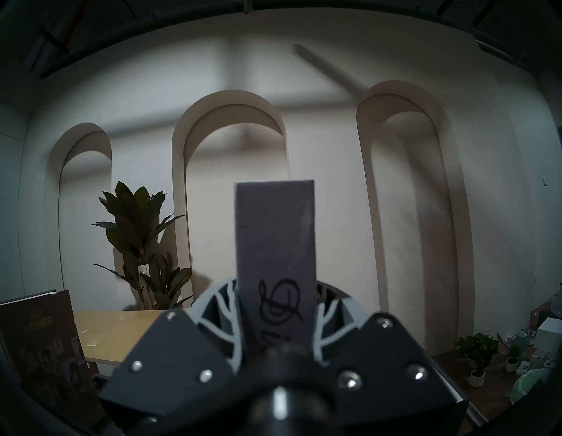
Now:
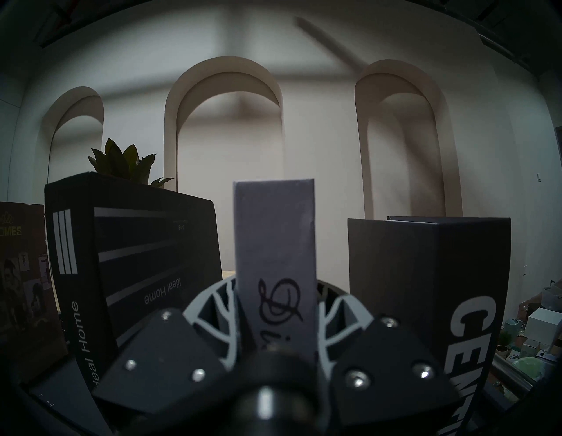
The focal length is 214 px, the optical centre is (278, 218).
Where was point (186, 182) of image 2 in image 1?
[196, 219]
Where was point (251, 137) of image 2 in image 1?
[257, 167]
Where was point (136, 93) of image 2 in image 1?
[142, 130]
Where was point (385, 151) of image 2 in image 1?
[390, 172]
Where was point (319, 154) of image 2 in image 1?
[325, 182]
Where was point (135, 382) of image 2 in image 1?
on the gripper
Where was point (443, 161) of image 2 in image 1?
[449, 178]
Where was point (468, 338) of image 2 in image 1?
moved
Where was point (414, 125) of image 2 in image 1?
[417, 144]
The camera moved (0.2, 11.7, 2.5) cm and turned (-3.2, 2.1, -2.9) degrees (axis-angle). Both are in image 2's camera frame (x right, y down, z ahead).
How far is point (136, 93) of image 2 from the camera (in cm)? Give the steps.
Match in image 1: (142, 130)
Lens distortion: too large to triangulate
Depth by eye ≈ 132.8 cm
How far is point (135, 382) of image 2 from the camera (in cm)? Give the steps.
Match in image 1: it moves with the camera, so can't triangulate
Depth by eye ≈ 5.1 cm
